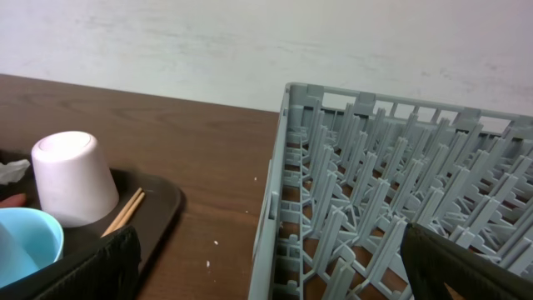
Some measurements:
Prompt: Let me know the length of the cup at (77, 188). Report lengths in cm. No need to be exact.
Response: about 10 cm

